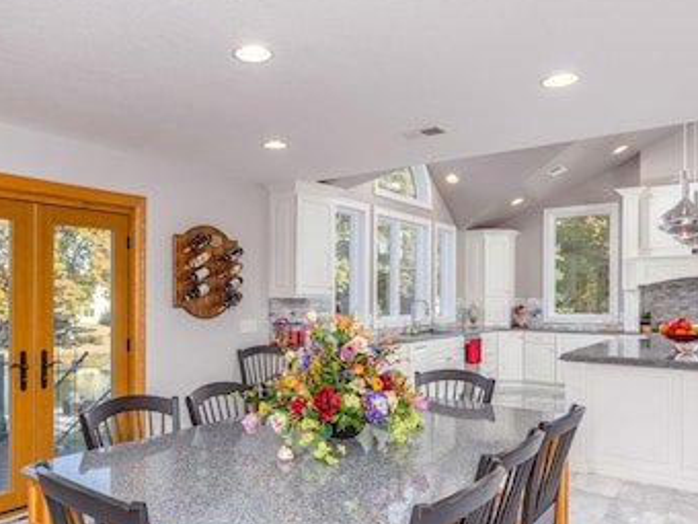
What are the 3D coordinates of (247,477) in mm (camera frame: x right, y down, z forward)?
(-332, 699, 1816)

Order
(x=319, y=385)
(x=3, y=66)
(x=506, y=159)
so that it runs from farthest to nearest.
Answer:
(x=506, y=159)
(x=3, y=66)
(x=319, y=385)

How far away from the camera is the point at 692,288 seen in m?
7.46

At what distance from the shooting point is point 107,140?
3.75 meters

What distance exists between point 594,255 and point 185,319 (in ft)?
20.3

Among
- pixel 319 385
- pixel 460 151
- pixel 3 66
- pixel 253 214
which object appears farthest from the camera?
pixel 253 214

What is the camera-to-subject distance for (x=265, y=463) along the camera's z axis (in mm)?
1991

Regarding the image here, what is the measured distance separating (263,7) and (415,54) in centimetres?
72

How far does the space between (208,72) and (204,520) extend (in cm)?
198

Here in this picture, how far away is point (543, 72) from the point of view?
9.17ft

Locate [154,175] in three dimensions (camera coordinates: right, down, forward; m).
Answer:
(-1.41, -0.61, 4.24)

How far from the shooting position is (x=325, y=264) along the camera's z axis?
530 centimetres

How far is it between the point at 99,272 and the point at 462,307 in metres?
5.84

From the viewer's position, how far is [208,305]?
446 centimetres

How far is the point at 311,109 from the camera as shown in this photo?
10.6 feet

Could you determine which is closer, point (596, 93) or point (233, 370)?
point (596, 93)

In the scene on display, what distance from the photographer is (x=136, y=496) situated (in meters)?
1.60

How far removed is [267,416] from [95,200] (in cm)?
231

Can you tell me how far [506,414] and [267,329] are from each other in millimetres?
2715

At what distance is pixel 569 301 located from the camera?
859 centimetres

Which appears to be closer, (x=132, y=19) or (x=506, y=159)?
(x=132, y=19)

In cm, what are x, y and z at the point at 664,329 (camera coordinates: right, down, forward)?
(230, 52, 448)

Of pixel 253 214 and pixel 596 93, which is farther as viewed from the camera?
pixel 253 214
